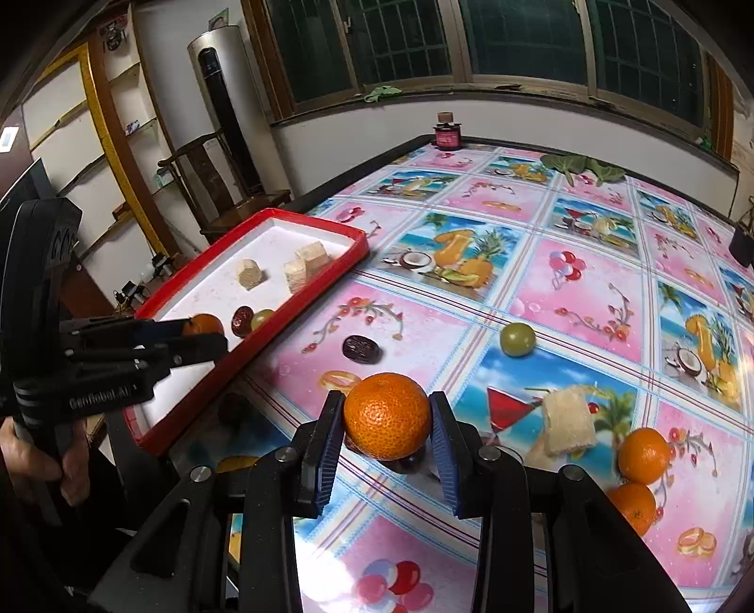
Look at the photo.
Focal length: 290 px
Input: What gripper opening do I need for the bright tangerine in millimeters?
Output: roughly 34 millimeters
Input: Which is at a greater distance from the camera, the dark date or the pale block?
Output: the dark date
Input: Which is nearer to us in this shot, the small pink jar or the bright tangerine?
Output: the bright tangerine
